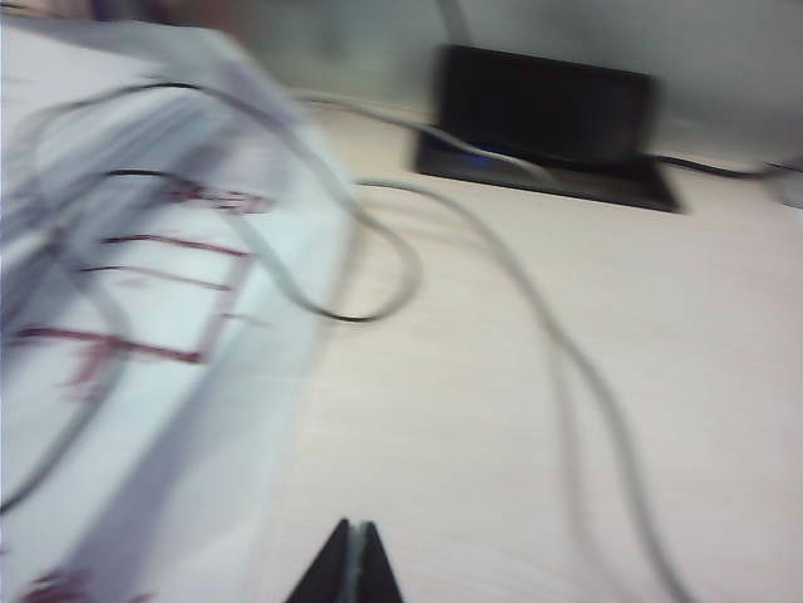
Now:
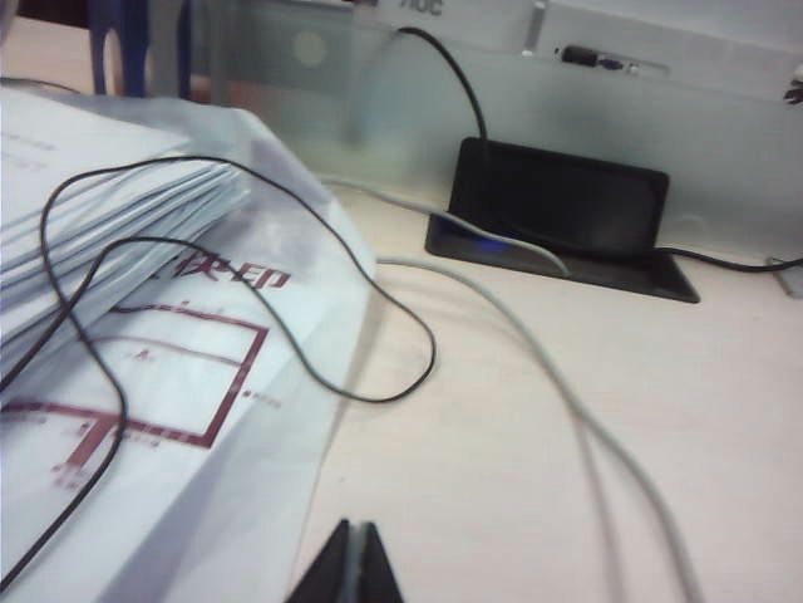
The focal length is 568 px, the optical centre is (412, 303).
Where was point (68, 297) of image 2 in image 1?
[64, 230]
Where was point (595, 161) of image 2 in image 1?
[581, 67]
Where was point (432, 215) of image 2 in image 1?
[414, 130]
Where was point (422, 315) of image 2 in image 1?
[403, 235]
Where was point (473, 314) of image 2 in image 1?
[453, 232]
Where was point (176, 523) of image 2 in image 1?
[176, 431]
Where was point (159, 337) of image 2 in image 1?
[149, 265]
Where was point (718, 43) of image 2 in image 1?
out of view
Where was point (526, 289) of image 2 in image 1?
[507, 204]
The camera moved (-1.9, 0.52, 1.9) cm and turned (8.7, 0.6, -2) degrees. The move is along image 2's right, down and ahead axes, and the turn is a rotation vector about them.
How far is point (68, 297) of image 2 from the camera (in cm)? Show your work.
In image 1: (64, 230)
Lens distortion: small
Corrected for the turn = (64, 230) rotated by (-8.7, -0.6, 2) degrees = (60, 304)
Disparity in x = 60 - 68 = -8 px, too small to triangulate
Depth ≈ 29.4 cm
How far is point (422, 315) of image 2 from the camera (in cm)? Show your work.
In image 1: (403, 235)
Lens distortion: small
Corrected for the turn = (403, 235) rotated by (-8.7, -0.6, 2) degrees = (398, 321)
Disparity in x = 398 - 422 = -24 px
Pixels from centre = 398 - 412 = -14 px
Depth = (focal length · move right - pixels from centre · move ahead) / disparity = (568 · (-1.9) - (-14) · 1.9) / (-24) = (-1079.2 - (-26.6)) / (-24) = -1052.6 / (-24) = 43.9 cm
